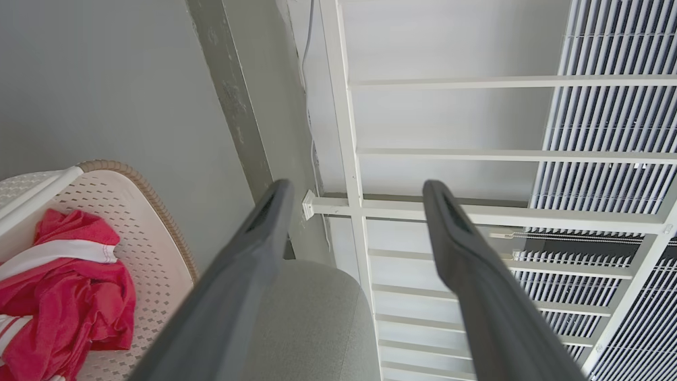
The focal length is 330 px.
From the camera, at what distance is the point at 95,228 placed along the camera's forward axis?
0.408 m

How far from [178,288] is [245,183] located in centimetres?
38.5

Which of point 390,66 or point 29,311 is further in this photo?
point 390,66

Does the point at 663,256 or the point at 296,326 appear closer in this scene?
the point at 296,326

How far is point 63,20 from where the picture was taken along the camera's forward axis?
39.9 cm

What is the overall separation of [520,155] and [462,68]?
1.016ft

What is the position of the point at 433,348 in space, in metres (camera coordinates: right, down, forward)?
(0.400, 0.663, 1.407)

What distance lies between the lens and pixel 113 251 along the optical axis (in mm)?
467

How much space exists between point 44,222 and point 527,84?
2.758 ft

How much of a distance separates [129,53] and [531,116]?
1.010 meters

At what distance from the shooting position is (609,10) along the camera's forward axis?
24.44 inches

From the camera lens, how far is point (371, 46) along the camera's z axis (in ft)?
3.087

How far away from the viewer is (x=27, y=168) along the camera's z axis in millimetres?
378

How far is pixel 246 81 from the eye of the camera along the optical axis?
684 millimetres

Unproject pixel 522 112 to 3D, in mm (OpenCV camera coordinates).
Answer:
(547, -233, 953)

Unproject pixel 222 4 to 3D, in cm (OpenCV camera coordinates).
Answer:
(-21.4, -34.4, 59.0)

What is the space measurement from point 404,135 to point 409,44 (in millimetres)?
291

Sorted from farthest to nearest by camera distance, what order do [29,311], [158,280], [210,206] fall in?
[210,206] > [158,280] > [29,311]

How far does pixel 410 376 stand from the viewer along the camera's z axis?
1570 mm

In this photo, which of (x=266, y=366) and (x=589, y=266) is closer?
(x=266, y=366)

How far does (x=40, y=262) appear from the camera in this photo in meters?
0.347

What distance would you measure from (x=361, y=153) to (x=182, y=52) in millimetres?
480

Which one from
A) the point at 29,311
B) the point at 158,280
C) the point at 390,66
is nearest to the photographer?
the point at 29,311
